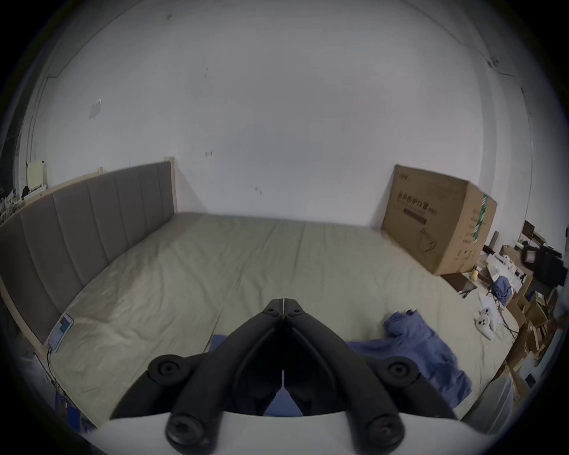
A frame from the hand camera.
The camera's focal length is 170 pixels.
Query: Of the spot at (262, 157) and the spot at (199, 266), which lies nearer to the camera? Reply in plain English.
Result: The spot at (199, 266) is closer to the camera.
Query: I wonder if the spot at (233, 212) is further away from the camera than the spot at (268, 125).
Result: Yes
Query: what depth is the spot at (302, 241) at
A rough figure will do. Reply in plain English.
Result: Looks like 819 mm.
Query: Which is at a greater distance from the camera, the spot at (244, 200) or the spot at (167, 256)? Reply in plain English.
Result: The spot at (244, 200), by depth.
